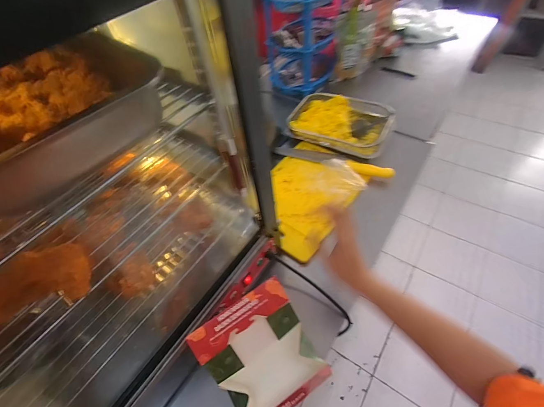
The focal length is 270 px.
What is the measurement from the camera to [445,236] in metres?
1.54

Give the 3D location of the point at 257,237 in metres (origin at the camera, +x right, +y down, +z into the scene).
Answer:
(-0.028, 0.066, 0.517)

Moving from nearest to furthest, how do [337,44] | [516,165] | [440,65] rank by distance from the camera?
[337,44], [440,65], [516,165]

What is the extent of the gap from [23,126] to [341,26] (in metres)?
0.98

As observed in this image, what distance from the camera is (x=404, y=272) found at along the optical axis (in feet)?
4.91

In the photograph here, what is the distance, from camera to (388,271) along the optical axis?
5.082ft

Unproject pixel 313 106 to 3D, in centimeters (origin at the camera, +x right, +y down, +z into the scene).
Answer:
(13.8, -32.4, 88.8)

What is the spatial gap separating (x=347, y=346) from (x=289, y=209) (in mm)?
886

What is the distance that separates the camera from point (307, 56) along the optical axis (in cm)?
88.9

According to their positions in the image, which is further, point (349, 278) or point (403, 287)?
point (403, 287)

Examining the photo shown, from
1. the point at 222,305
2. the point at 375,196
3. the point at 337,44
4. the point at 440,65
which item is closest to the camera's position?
the point at 222,305

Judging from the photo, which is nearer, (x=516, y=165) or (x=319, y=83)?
(x=319, y=83)

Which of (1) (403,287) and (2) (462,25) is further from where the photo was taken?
(1) (403,287)

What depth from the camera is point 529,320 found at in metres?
1.26

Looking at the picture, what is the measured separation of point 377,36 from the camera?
112.0 cm

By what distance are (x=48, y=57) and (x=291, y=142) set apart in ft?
2.04

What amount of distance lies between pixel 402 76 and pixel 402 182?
0.61 m

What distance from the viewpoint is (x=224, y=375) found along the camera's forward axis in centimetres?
45.4

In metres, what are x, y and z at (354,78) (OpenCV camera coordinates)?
(0.342, -0.516, 1.103)

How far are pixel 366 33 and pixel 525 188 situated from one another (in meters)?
1.36

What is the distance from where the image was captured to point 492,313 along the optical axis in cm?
134.8

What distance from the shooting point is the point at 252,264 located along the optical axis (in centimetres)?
53.1

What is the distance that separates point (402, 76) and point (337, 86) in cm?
26.3
